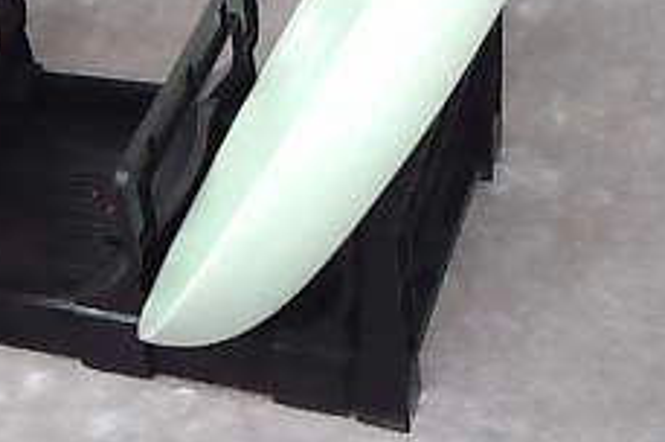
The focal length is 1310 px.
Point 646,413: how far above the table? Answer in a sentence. Its height is 0 mm.
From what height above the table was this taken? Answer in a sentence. The camera is at 297 mm.
